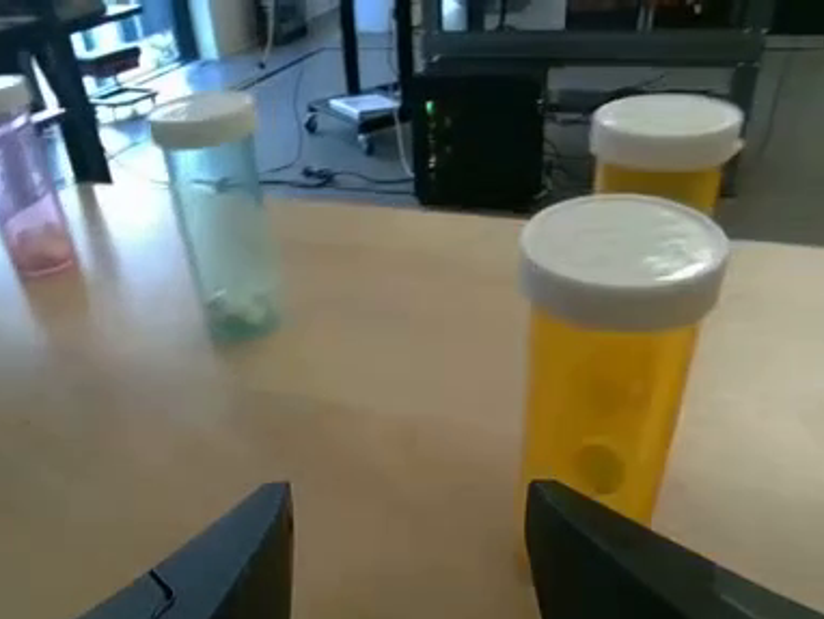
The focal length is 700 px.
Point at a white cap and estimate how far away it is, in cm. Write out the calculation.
Position in the image: (626, 251)
Opposite edges: (520, 263), (723, 263)
Apparent size = 723 - 520 = 203 px
True size ≈ 2.5 cm
Depth = focal length · true size / apparent size = 700 · 2.5 / 203 = 8.6 cm
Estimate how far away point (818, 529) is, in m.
0.131
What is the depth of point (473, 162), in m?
2.597
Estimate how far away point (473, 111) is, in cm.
248.3
